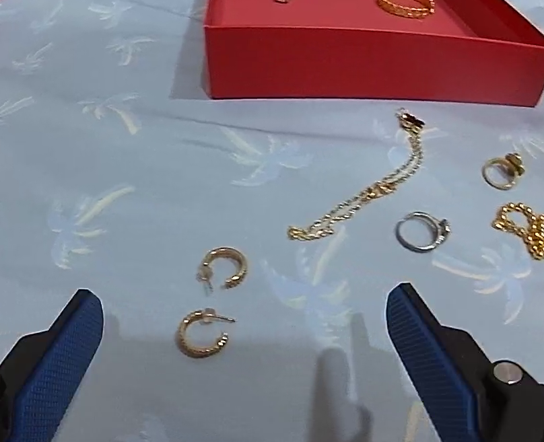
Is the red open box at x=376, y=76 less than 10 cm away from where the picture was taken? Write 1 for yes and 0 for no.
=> 0
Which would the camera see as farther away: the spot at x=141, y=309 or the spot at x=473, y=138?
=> the spot at x=473, y=138
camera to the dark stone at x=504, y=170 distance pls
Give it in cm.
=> about 20.8 cm
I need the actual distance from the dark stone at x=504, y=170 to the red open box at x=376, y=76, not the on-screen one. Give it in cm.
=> about 9.5 cm
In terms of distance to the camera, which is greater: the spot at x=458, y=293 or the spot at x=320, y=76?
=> the spot at x=320, y=76
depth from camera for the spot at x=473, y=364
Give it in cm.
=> about 7.9 cm
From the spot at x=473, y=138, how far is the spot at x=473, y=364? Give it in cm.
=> about 18.3 cm
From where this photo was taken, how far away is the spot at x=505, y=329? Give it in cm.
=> about 14.6 cm
